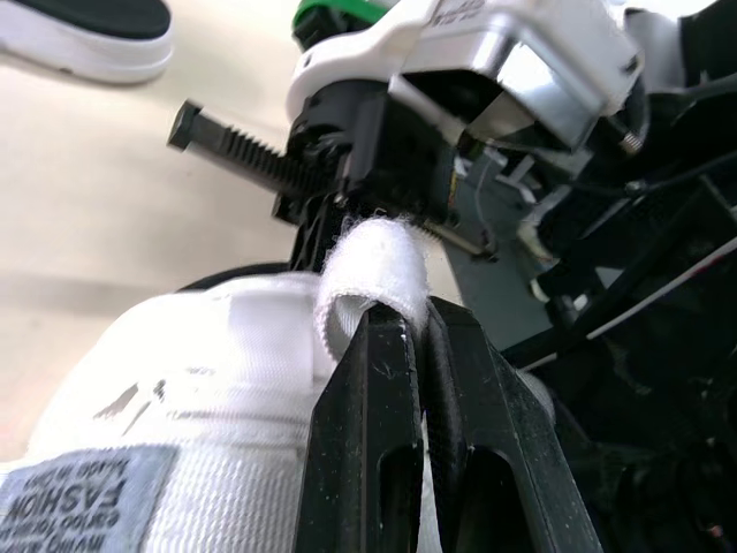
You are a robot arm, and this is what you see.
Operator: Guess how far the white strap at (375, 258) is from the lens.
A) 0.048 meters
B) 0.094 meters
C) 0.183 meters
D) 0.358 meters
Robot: B
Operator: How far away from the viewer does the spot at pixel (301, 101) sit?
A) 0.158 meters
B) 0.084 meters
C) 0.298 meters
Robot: A
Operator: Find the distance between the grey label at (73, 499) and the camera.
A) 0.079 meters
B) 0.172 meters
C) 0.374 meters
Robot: A
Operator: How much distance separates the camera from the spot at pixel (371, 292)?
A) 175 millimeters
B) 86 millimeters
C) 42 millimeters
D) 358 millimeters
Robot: B
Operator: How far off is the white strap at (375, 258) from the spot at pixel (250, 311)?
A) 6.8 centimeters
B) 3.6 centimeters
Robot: B
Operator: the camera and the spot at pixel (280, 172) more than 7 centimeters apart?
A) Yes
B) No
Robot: A
